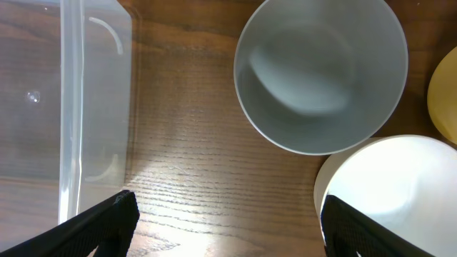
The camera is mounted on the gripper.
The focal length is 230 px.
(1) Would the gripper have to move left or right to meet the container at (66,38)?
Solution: left
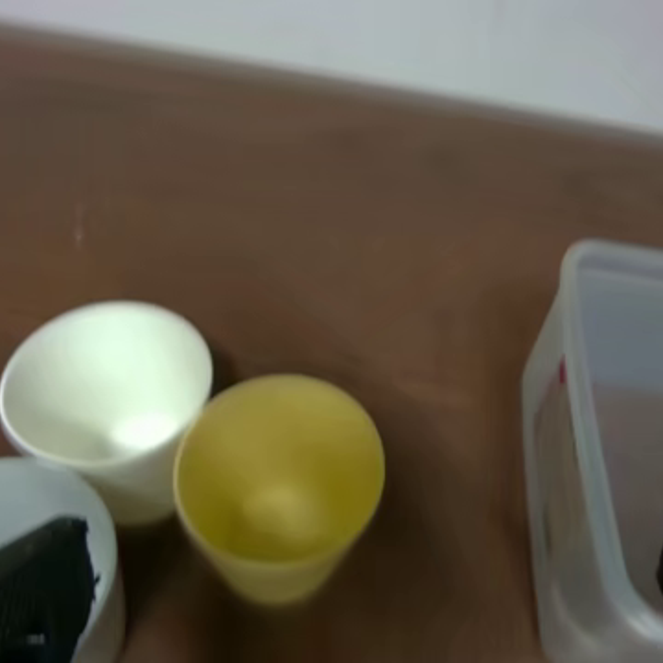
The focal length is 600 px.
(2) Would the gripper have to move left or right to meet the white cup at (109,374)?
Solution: left
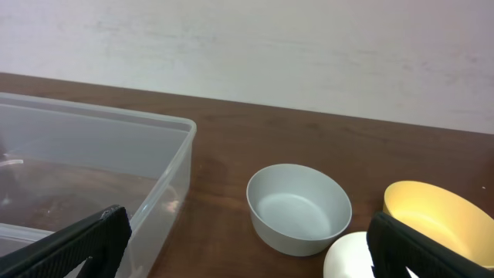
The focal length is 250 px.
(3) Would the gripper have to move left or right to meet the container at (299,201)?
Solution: right
